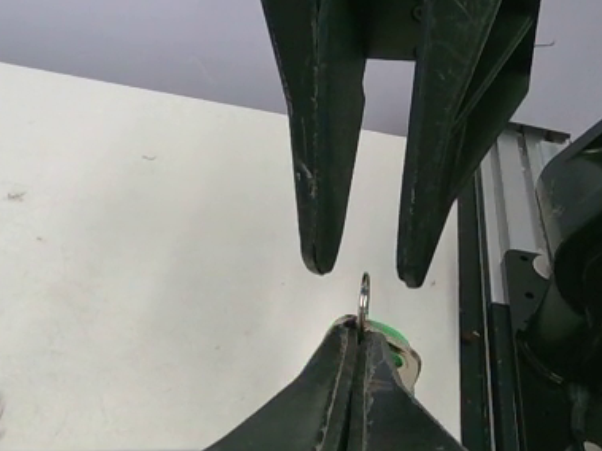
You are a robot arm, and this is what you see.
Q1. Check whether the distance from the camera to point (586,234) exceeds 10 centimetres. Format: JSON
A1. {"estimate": true}

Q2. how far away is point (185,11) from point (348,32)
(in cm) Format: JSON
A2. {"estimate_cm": 49}

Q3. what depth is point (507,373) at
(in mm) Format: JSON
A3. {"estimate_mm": 365}

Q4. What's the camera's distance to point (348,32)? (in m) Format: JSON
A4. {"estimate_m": 0.16}

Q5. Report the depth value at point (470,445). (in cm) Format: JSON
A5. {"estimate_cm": 33}

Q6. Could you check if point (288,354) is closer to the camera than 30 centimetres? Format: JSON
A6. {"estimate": false}

